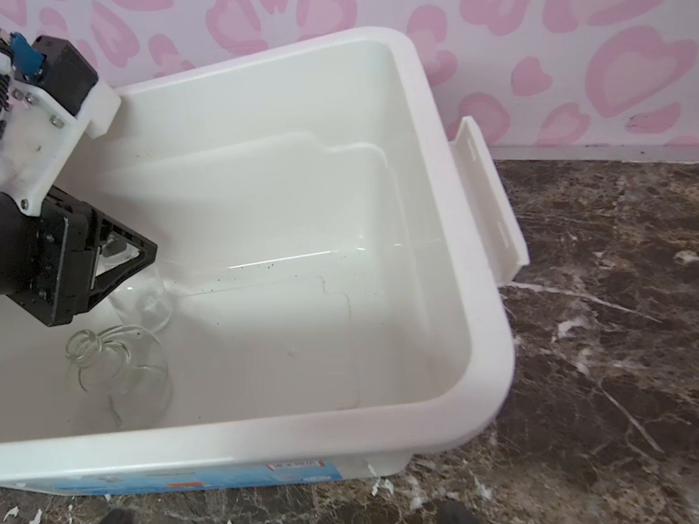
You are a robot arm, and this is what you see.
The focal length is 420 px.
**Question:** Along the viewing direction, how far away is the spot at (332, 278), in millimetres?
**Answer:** About 374 mm

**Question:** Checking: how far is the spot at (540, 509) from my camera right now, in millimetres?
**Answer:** About 271 mm

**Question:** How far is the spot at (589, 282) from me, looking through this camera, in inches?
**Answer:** About 14.1 in

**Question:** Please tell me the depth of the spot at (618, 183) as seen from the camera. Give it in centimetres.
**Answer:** About 41.3 cm

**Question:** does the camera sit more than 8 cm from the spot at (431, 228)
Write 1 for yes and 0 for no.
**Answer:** 1

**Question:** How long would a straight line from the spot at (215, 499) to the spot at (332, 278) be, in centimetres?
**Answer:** About 19.0 cm

